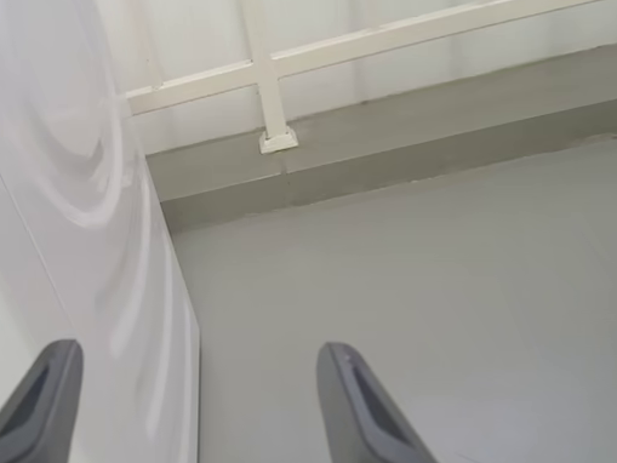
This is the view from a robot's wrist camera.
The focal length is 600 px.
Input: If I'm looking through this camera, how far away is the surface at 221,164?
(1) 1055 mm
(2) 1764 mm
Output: (1)
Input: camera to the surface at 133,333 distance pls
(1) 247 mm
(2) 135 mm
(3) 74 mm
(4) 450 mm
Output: (4)
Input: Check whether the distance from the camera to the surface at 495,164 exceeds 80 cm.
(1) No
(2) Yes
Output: (2)
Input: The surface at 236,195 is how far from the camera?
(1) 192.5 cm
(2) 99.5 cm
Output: (2)
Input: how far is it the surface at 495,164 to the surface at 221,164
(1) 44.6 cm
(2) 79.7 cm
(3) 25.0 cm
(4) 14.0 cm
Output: (1)
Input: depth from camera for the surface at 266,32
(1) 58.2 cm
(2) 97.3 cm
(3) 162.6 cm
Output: (2)
